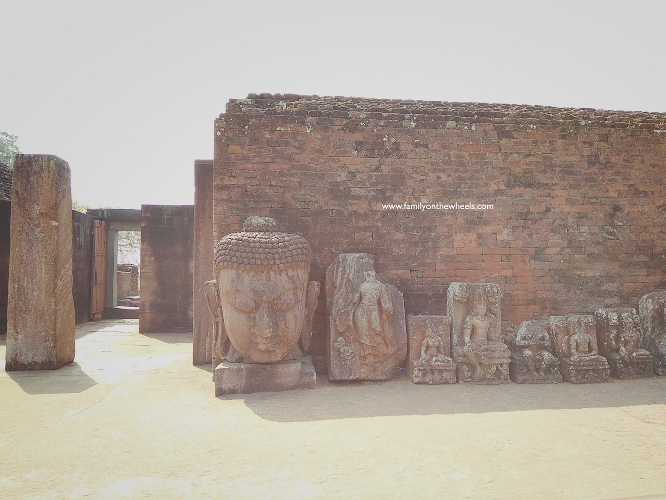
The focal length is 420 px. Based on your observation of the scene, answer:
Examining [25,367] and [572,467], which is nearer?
[572,467]

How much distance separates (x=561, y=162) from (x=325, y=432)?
516cm

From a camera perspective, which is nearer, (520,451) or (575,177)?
(520,451)

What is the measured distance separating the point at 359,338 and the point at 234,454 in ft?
7.17

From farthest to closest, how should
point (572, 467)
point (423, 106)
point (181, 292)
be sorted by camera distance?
1. point (181, 292)
2. point (423, 106)
3. point (572, 467)

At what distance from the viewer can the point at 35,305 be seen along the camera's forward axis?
5371mm

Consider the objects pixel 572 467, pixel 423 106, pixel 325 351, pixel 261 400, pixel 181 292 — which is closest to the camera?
pixel 572 467

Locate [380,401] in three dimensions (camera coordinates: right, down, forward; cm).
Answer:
(47, 150, 411)

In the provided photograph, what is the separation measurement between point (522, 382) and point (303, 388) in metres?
2.52

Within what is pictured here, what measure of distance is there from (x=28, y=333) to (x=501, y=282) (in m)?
6.34

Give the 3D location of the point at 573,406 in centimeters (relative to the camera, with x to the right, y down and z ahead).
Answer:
(229, 149, 397)

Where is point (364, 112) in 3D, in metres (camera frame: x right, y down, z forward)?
(0.45, -1.93, 5.82)

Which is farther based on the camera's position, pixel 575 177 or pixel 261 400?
pixel 575 177

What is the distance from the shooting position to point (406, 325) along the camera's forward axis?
5.03m

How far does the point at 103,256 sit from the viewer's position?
11797mm

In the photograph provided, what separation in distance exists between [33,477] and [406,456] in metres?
2.39

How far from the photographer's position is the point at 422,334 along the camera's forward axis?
4.91m

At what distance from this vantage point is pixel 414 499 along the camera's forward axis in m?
2.30

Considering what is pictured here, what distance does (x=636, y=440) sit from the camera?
3143mm

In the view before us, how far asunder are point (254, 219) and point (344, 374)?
2.08 m

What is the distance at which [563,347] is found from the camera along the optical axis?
16.6ft

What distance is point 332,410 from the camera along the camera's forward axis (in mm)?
3832

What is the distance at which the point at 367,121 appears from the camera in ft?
18.8
